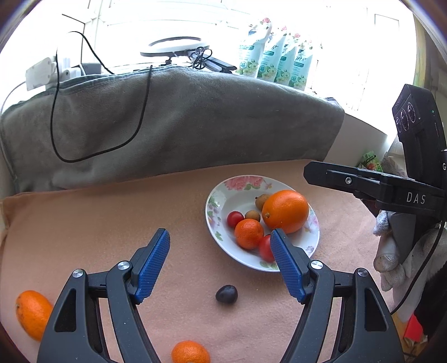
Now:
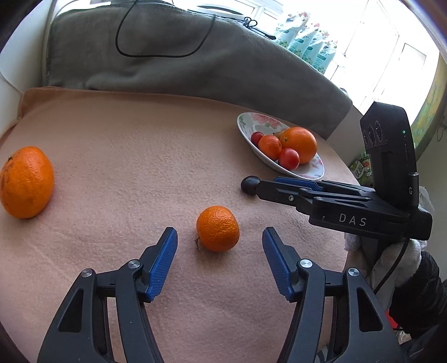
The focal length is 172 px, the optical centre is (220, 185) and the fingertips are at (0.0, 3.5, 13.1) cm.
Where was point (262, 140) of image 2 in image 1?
[237, 230]
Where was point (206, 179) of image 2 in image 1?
[180, 297]
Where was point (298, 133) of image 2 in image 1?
[281, 206]
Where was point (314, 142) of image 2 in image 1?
[302, 205]
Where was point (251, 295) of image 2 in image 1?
out of view
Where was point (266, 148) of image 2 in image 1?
[242, 241]
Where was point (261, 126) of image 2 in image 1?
[240, 194]
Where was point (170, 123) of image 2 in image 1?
[137, 224]
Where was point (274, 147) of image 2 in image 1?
[252, 237]
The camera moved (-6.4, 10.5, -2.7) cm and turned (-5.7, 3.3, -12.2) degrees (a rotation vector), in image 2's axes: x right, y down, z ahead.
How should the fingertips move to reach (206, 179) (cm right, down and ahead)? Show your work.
In image 1: (180, 297)
Lens distortion: too large to triangulate
Depth by eye ≈ 19.6 cm
Right of the camera = (x - centre x) × depth / focal length = (206 - 220) × 19.6 / 172 = -1.6 cm
Down from the camera = (y - centre y) × depth / focal length = (179 - 185) × 19.6 / 172 = -0.7 cm
From the fingertips = (right, down, depth) - fingertips = (-1.6, -0.7, 19.6) - (0.0, 3.5, 13.1) = (-1.6, -4.2, 6.5) cm
Would closing now pinch that exact spot? no
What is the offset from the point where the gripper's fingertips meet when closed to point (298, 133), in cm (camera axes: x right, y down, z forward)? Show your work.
In image 1: (281, 206)
Lens distortion: too large to triangulate
Depth by eye ≈ 25.2 cm
Right of the camera ≈ 12.8 cm
Down from the camera ≈ -8.5 cm
From the fingertips = (right, down, depth) - fingertips = (12.8, -8.5, 25.2) - (0.0, 3.5, 13.1) = (12.8, -12.0, 12.1) cm
Would closing now pinch that exact spot? no
